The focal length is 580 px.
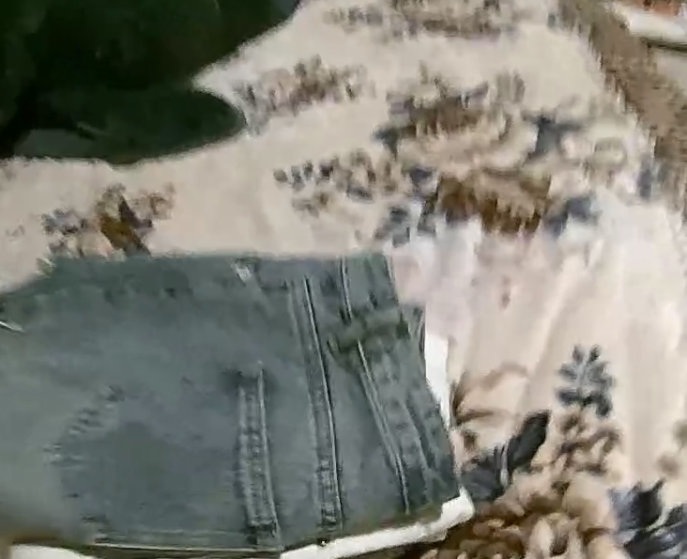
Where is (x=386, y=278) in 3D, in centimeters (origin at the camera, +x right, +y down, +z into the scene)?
(2.8, -0.1, 38.0)

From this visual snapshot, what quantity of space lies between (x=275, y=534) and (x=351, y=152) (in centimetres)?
55.7

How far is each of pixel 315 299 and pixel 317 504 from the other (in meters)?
0.139

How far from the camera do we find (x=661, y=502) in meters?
0.378

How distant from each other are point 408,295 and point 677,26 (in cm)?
116.9

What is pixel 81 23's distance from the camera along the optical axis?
2.568 feet

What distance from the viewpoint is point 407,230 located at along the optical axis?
629 mm

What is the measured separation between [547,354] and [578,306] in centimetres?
7.1

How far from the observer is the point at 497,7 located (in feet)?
3.734

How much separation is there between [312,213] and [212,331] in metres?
0.316

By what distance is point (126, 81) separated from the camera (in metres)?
0.841

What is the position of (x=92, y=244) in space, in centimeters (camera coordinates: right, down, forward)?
(-31.5, -5.7, 68.4)

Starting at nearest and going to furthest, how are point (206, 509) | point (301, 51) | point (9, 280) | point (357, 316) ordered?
point (206, 509), point (357, 316), point (9, 280), point (301, 51)

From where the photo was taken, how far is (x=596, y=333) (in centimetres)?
50.1

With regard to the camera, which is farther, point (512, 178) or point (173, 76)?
point (173, 76)

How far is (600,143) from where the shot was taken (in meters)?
0.733

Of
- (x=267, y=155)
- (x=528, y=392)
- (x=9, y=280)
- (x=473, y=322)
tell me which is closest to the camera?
(x=528, y=392)

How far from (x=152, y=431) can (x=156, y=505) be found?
0.048 metres

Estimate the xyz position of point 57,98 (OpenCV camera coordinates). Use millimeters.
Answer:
(-464, -317, 834)

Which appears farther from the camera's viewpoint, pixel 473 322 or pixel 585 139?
pixel 585 139

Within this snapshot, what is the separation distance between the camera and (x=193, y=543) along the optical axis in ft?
0.952

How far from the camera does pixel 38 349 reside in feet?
1.166

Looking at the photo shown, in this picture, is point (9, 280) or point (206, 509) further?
point (9, 280)
